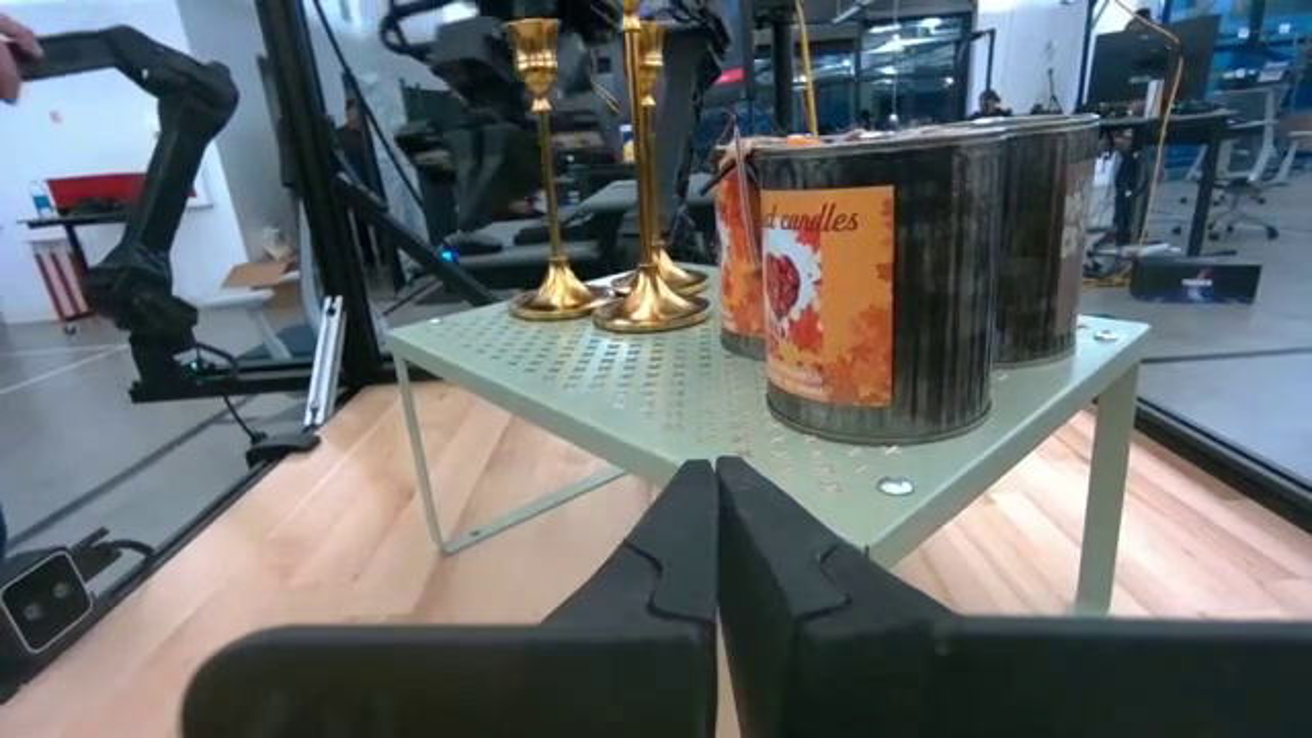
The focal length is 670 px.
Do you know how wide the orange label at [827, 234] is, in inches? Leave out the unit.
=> 1.4
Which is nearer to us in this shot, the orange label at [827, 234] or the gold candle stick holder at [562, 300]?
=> orange label
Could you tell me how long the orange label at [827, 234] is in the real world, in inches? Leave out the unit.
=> 2.3
